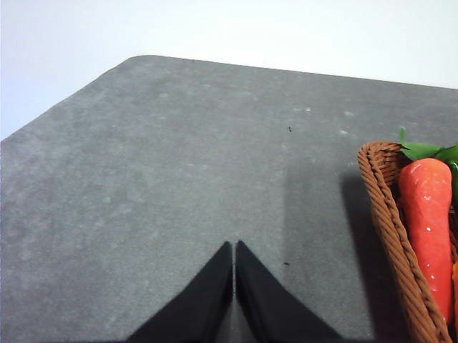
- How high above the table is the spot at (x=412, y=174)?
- 2.5 inches
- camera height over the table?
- 8.4 inches
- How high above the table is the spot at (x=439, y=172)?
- 2.8 inches
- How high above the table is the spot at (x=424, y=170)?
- 2.8 inches
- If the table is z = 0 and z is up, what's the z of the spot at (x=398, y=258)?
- 2.5 inches
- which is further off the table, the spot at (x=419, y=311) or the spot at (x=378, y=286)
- The spot at (x=419, y=311)
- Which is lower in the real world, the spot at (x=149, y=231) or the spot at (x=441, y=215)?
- The spot at (x=149, y=231)
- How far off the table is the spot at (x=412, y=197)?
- 2.1 inches
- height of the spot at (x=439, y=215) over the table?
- 2.1 inches
